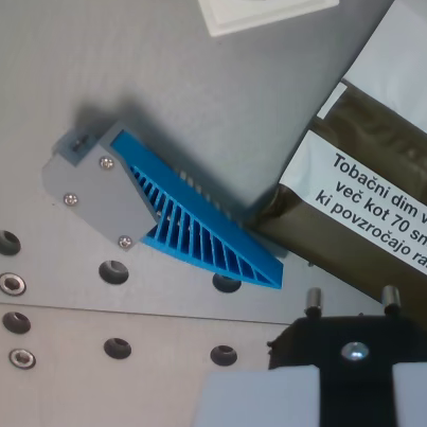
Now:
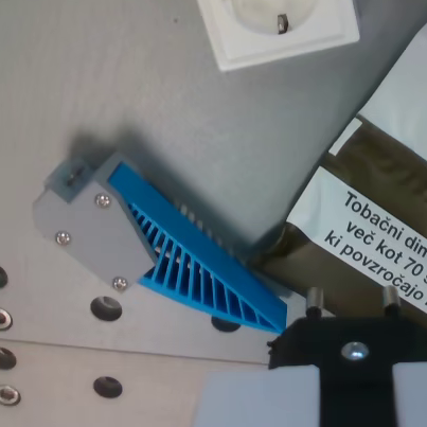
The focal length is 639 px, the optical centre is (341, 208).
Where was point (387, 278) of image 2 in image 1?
[375, 234]
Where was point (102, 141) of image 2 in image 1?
[104, 111]
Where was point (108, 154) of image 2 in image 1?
[111, 123]
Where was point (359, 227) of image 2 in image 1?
[348, 186]
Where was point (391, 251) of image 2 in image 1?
[379, 209]
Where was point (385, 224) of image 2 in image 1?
[372, 183]
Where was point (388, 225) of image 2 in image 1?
[375, 184]
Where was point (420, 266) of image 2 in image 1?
[406, 222]
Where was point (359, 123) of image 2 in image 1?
[344, 87]
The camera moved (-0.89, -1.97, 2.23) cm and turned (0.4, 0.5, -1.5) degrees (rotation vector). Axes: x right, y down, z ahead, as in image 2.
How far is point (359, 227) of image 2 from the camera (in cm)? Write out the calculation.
In image 1: (348, 186)
Lens distortion: small
With the camera's turn undone = (348, 186) rotated by (-0.4, -0.5, 1.5) degrees = (343, 191)
Shift in y = 191 - 227 = -36 px
Pixels from centre = 191 - 208 = -17 px
Depth = (focal length * move down - pixels from centre * move ahead) / shift = (639 * (-1.97) - (-17) * 2.23) / (-36) = (-1258.83 - (-37.91)) / (-36) = -1220.92 / (-36) = 33.9 cm
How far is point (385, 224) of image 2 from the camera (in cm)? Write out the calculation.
In image 1: (372, 183)
Lens distortion: small
With the camera's turn undone = (372, 183) rotated by (-0.4, -0.5, 1.5) degrees = (367, 188)
Shift in y = 188 - 224 = -36 px
Pixels from centre = 188 - 208 = -20 px
Depth = (focal length * move down - pixels from centre * move ahead) / shift = (639 * (-1.97) - (-20) * 2.23) / (-36) = (-1258.83 - (-44.6)) / (-36) = -1214.23 / (-36) = 33.7 cm
